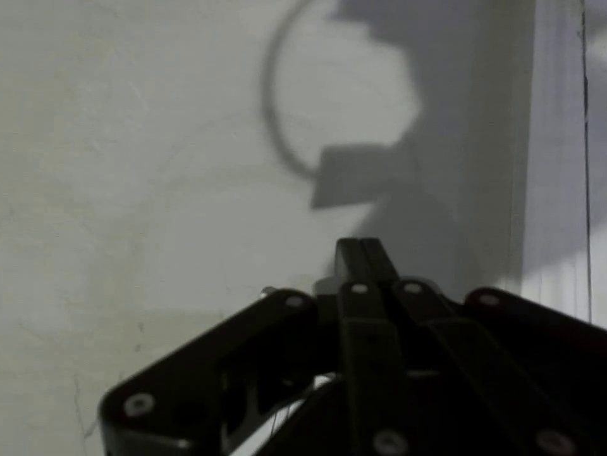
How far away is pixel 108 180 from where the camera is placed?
26.3 cm

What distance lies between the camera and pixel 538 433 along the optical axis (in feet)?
0.238

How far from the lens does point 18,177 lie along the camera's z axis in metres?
0.247

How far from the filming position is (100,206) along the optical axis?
10.20 inches

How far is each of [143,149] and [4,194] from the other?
0.256 feet

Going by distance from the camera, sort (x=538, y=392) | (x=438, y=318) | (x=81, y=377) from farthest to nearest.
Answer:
(x=81, y=377) > (x=438, y=318) > (x=538, y=392)

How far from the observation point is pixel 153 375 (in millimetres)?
94

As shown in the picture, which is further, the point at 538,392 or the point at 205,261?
the point at 205,261

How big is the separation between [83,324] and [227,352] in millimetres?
176

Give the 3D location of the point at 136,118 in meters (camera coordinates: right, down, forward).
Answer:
(-0.101, -0.066, 0.276)

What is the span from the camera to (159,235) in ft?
0.877

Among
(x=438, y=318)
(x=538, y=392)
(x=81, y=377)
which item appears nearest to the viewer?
(x=538, y=392)

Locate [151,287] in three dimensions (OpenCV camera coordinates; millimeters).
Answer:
(-87, 34, 260)

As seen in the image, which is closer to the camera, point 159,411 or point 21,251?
point 159,411

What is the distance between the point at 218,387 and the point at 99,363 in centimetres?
17.7

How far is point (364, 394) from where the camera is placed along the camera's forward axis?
8.1 cm

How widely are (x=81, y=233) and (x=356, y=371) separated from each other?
0.212 metres

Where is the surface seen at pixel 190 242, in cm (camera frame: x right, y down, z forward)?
(-6.7, 0.9, 27.3)

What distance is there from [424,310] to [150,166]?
205 mm

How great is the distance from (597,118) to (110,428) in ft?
1.507

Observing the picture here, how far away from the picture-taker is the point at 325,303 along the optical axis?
0.431 feet

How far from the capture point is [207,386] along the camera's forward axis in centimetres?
9.3
